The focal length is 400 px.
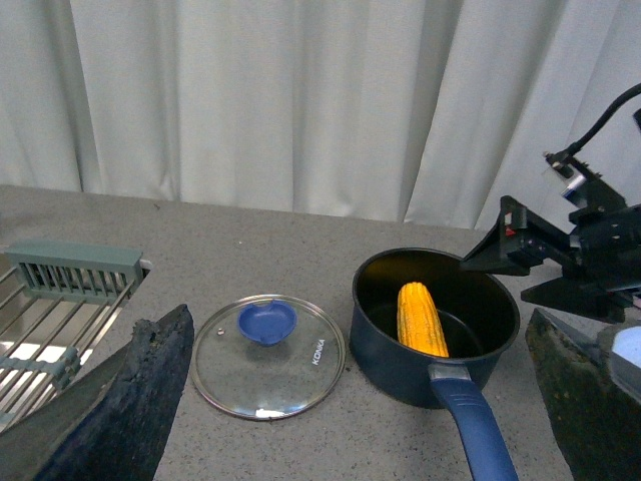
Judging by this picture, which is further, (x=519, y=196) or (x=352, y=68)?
(x=519, y=196)

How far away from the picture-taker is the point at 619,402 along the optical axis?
7.1 cm

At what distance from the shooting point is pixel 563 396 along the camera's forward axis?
0.278 ft

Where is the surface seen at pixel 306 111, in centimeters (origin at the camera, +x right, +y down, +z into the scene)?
(-2.1, -21.5, 63.7)

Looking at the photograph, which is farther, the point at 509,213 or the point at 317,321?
the point at 317,321

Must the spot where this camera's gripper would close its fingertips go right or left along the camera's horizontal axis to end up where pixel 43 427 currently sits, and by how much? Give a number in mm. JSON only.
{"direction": "left", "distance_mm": 53}

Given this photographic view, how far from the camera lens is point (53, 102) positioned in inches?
25.86

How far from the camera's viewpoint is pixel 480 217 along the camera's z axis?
27.81 inches

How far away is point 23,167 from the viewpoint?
2.398 ft

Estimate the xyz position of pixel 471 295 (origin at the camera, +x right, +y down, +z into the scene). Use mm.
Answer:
(180, 58, 476)

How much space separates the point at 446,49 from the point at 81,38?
52.8 cm

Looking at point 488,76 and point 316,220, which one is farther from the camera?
point 316,220

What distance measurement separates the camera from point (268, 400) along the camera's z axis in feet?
1.313

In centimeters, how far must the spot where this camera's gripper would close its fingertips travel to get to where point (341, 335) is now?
38.5

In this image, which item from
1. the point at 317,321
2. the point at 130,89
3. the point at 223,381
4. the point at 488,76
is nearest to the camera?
the point at 223,381

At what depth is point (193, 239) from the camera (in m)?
0.632

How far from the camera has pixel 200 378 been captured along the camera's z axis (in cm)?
41.7

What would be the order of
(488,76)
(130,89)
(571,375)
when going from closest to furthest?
(571,375)
(488,76)
(130,89)

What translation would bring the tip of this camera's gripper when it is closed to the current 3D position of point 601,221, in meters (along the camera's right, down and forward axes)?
(0.202, -0.037, 0.197)

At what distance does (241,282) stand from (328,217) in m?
0.224

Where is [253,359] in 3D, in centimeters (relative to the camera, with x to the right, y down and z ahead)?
(-7.3, 12.4, 44.2)

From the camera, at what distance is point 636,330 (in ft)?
1.607

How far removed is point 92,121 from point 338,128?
40.1cm

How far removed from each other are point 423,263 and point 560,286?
179mm

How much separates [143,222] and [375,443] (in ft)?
1.662

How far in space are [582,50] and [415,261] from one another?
1.225 ft

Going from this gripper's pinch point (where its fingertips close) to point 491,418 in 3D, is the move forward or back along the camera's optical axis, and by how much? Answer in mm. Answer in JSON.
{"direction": "forward", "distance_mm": 195}
